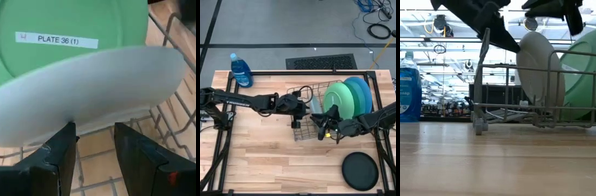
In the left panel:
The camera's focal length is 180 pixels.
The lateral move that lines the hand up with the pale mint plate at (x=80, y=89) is 1.1 centimetres left.
